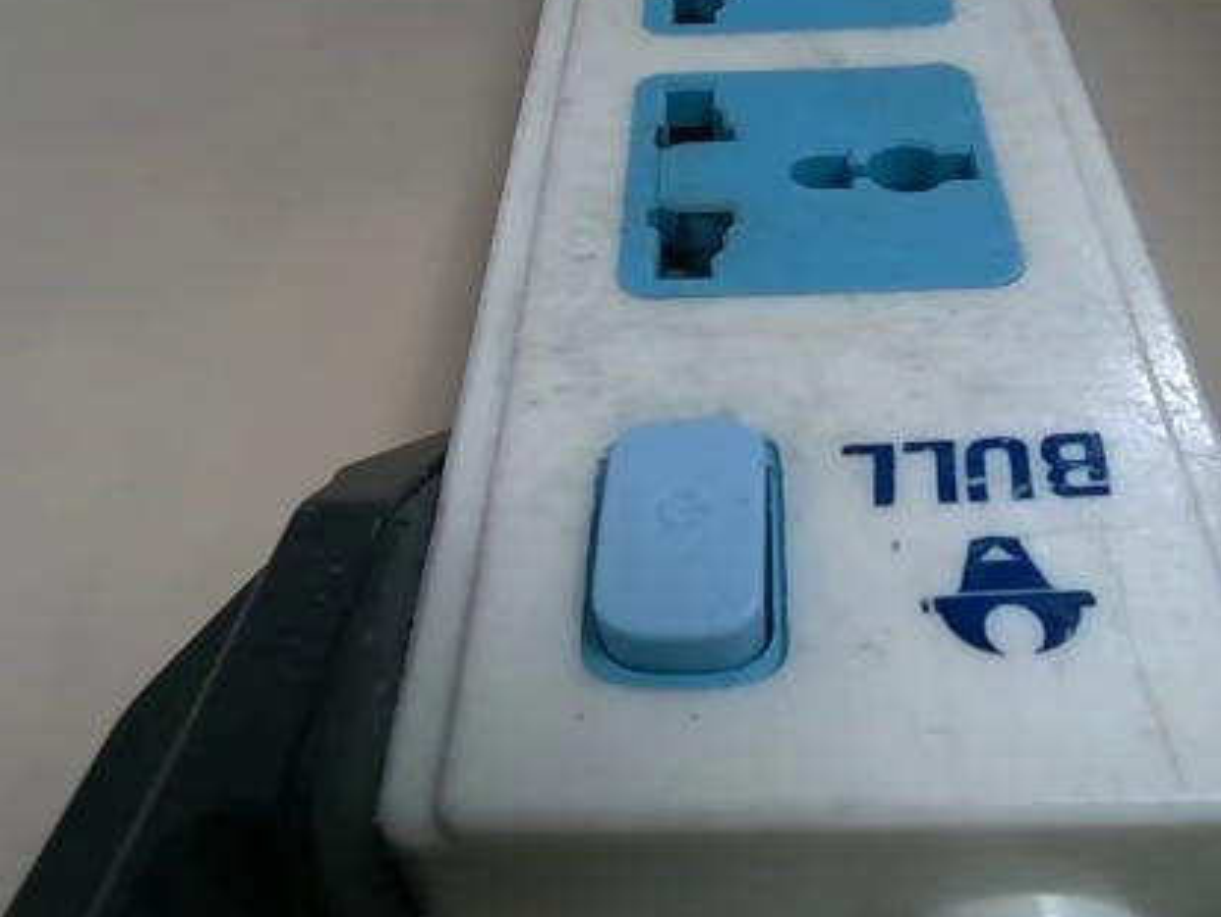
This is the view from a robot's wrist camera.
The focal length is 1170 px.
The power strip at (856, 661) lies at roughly 7 centimetres from the camera.
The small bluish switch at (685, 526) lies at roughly 7 centimetres from the camera.
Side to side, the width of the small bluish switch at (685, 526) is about 1 centimetre.
